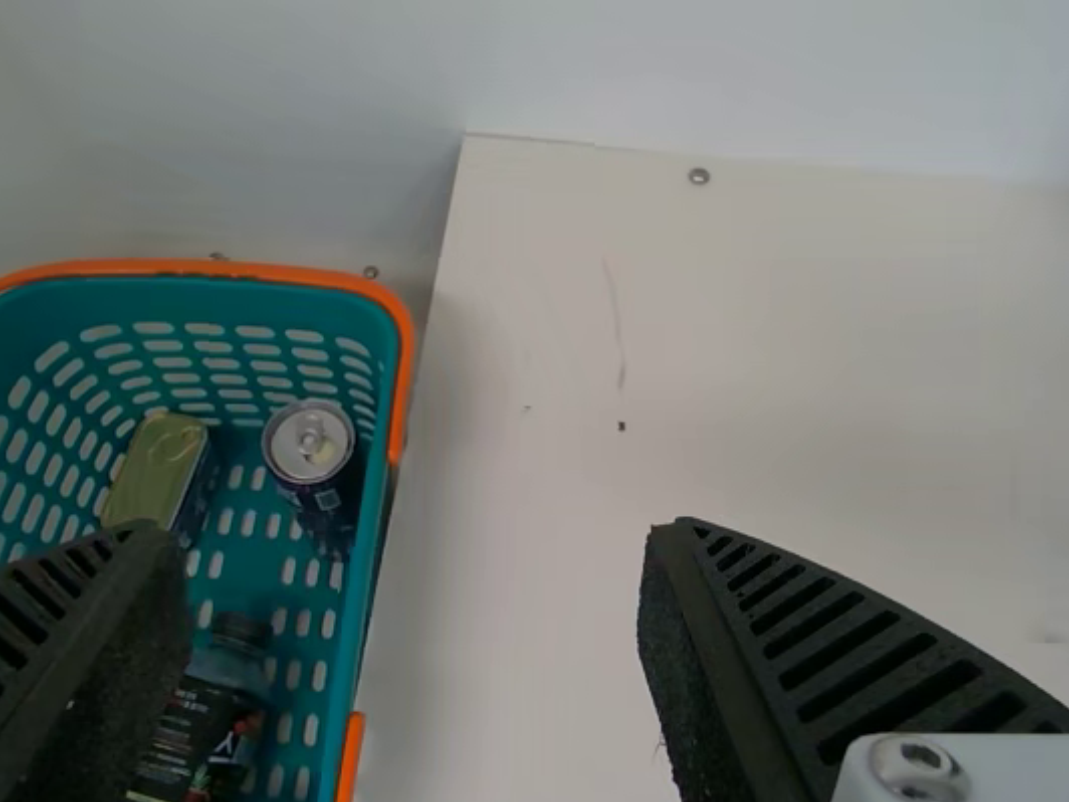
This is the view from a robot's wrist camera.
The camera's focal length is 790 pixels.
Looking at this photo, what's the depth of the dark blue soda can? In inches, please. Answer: 18.0
